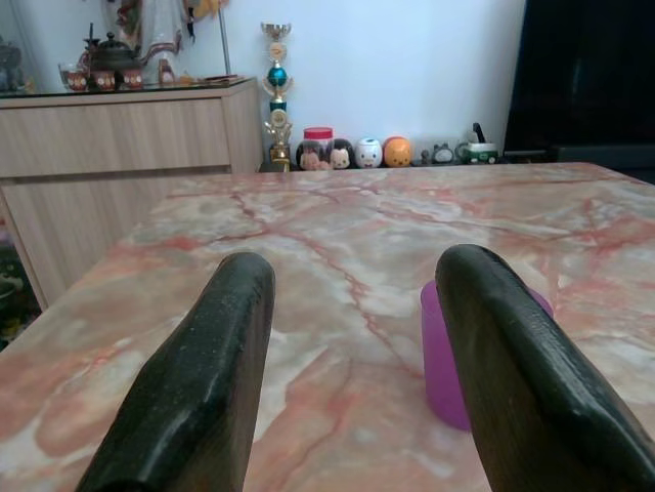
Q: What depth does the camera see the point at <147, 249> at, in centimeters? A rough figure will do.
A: It's about 54cm away.
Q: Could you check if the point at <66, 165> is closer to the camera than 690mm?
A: no
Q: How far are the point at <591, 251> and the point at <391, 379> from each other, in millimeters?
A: The distance is about 337mm.
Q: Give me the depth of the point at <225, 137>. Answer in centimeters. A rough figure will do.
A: Maybe 96cm.
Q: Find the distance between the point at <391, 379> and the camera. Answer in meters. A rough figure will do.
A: Maybe 0.31m.
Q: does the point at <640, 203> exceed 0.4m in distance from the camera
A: yes
